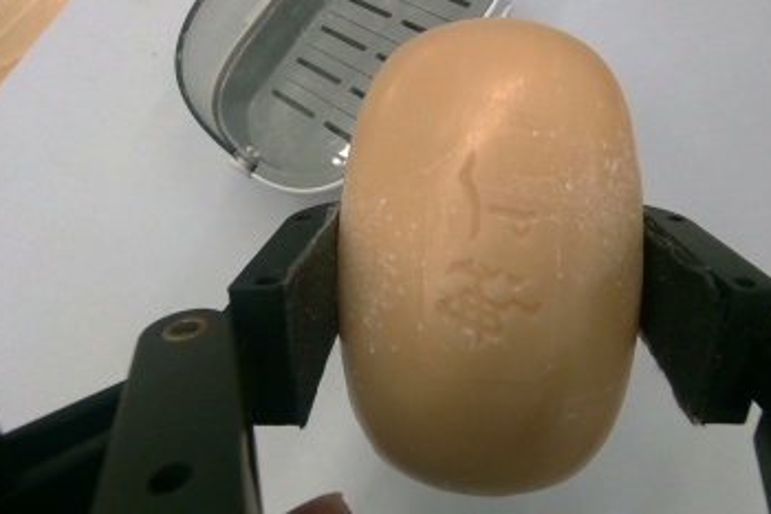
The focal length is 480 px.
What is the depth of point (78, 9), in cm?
23.5
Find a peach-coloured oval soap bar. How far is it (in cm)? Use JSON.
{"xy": [490, 252], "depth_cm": 7.3}
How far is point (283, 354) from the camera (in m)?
0.07
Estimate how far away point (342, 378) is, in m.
0.20
